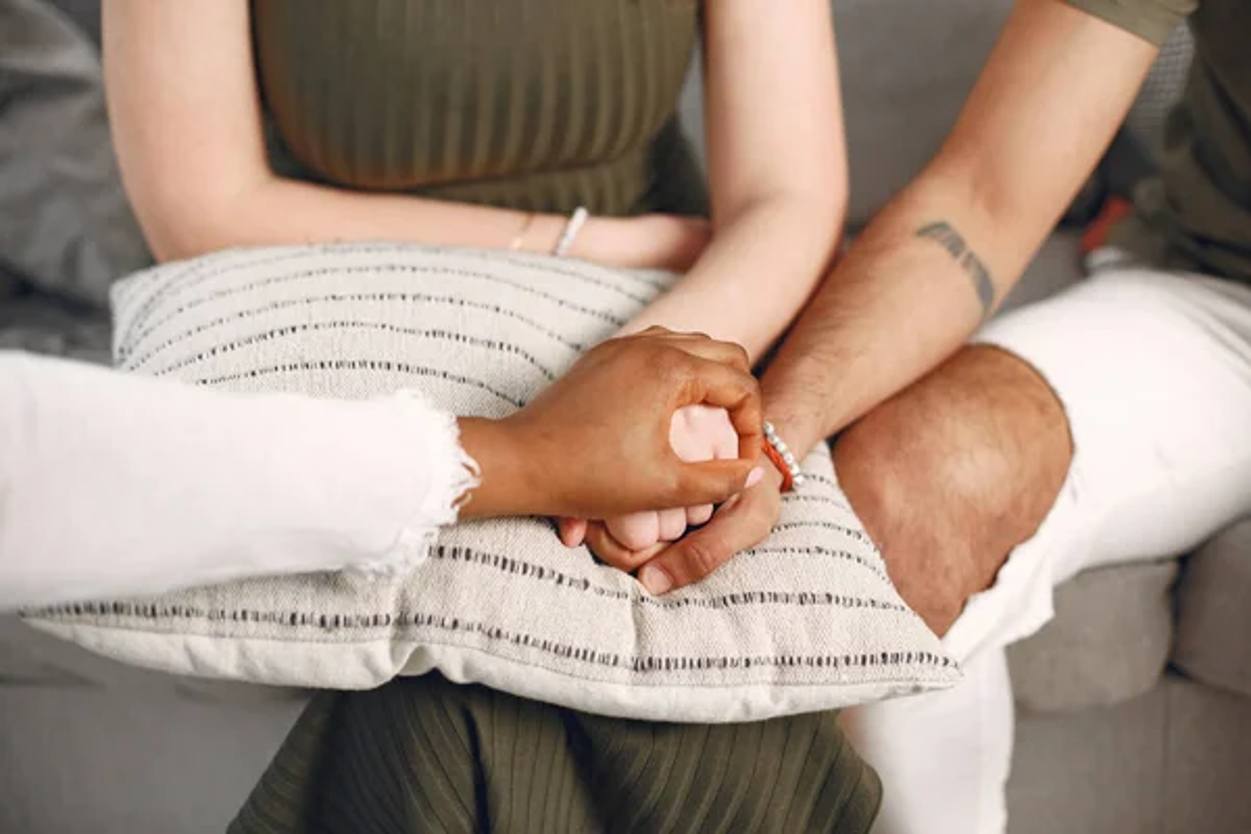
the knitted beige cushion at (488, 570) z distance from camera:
85.5 cm
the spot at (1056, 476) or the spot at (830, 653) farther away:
The spot at (1056, 476)
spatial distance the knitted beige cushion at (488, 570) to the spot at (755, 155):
38.7 cm
